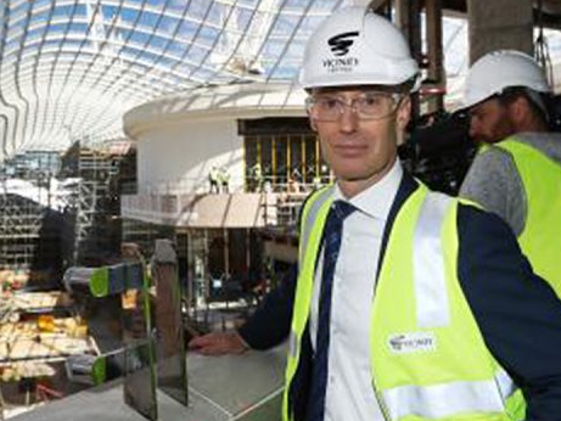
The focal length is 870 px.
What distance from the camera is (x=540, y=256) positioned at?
2.46 metres

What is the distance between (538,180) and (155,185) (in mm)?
41534

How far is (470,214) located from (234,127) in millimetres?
39055

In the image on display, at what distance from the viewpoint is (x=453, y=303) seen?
1.70 meters

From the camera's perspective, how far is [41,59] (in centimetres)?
4802

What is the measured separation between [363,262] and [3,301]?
53.7m

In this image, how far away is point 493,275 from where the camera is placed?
1.69 meters

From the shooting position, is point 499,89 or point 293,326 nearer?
point 293,326

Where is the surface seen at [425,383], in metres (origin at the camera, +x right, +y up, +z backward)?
(0.28, -0.34, -1.73)

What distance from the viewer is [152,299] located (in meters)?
2.77

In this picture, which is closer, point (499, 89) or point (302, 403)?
point (302, 403)

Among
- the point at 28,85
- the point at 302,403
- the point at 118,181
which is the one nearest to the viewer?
the point at 302,403

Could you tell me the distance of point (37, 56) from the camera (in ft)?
154

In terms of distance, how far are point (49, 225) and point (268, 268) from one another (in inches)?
2013

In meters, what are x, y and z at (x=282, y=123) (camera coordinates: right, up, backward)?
(0.08, 3.99, -40.45)

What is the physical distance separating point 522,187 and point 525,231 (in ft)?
0.41

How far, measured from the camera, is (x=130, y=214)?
48.2m

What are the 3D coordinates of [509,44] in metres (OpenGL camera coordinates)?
(2.00, 1.46, -7.99)

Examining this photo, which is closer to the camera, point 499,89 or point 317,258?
point 317,258

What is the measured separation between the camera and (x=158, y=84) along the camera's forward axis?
2101 inches

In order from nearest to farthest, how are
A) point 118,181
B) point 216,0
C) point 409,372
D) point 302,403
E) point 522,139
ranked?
1. point 409,372
2. point 302,403
3. point 522,139
4. point 216,0
5. point 118,181

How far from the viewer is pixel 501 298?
168cm

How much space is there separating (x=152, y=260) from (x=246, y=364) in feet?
2.42
